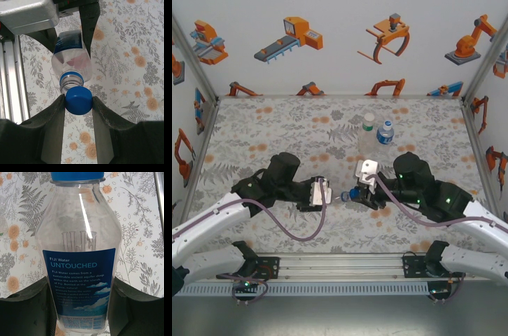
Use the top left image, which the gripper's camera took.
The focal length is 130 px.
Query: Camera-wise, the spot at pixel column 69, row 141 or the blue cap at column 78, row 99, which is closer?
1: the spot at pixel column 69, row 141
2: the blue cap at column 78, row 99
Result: 2: the blue cap at column 78, row 99
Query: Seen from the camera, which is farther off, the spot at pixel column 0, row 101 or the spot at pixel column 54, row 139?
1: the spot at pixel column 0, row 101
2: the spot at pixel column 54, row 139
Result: 1: the spot at pixel column 0, row 101
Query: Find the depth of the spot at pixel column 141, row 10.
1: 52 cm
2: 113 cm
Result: 1: 52 cm
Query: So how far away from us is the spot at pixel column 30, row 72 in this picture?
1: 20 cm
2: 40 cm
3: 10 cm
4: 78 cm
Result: 2: 40 cm
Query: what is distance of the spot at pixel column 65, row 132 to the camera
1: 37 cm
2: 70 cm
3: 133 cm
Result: 1: 37 cm
